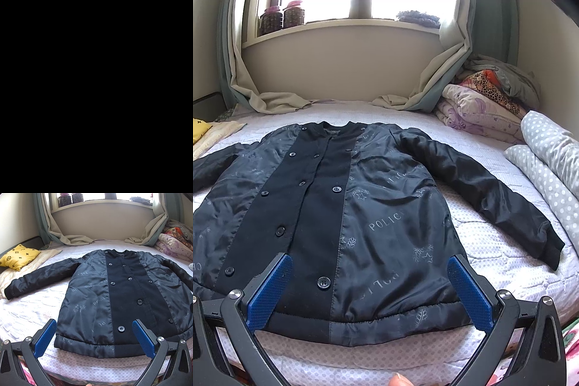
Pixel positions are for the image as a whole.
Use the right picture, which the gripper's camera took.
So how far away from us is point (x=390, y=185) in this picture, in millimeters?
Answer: About 312mm
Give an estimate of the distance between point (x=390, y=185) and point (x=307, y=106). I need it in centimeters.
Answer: About 88.3cm
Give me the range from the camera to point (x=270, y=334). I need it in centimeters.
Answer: About 12.4cm
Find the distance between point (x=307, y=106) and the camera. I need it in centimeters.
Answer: About 89.9cm
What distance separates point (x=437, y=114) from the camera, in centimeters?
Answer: About 90.2cm
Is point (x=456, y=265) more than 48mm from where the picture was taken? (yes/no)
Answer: Yes
